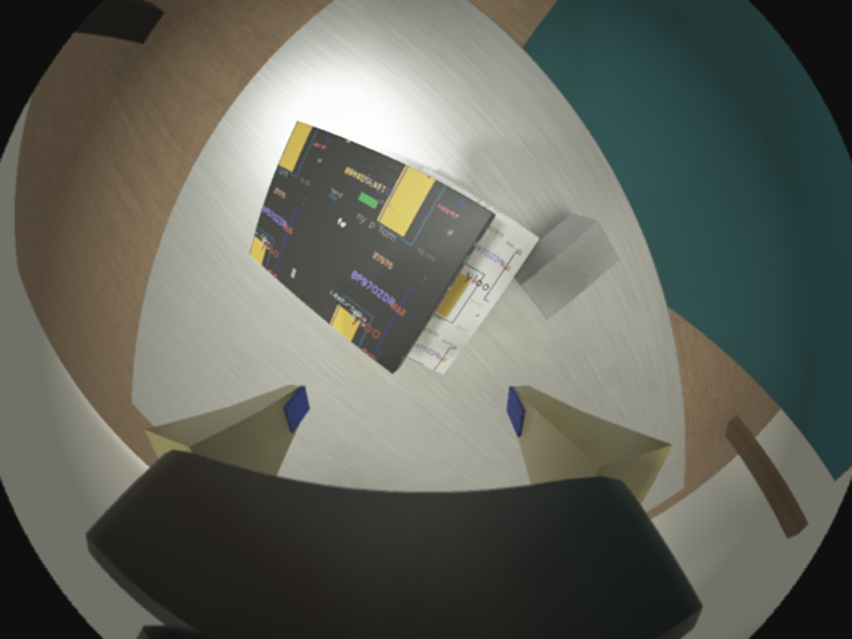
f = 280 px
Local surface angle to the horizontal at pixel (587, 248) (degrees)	0
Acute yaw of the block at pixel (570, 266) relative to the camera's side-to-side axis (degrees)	44
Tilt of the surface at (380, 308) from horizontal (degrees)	21
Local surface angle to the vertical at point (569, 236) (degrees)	1
